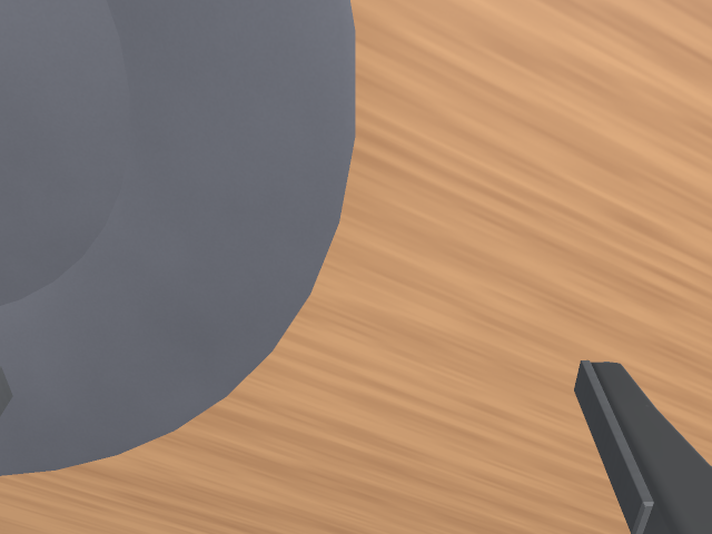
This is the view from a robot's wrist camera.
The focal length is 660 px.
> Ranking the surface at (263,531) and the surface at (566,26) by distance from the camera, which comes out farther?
The surface at (263,531)
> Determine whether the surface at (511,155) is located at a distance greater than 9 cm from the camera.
Yep
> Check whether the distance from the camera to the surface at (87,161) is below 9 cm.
Nope
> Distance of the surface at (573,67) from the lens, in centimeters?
15.9 cm
